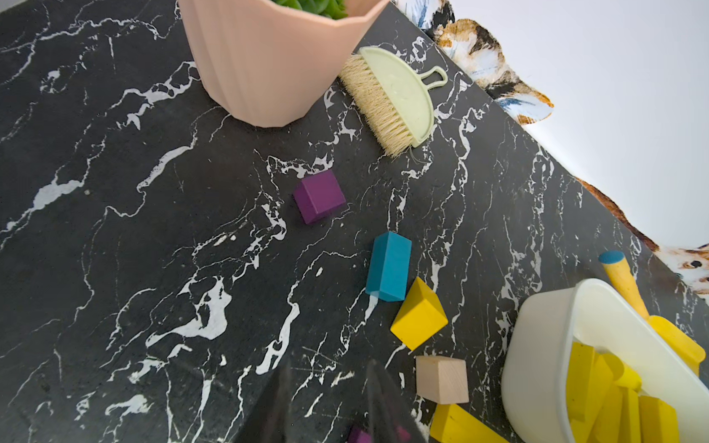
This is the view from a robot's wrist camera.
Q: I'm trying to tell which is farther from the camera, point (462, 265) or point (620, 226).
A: point (620, 226)
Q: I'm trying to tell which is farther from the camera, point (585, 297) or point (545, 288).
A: point (545, 288)
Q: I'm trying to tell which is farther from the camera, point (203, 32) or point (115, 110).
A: point (115, 110)
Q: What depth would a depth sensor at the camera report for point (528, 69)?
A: 41.6 cm
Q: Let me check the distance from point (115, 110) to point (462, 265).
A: 33.6 cm
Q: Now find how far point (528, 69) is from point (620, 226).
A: 27.4 cm
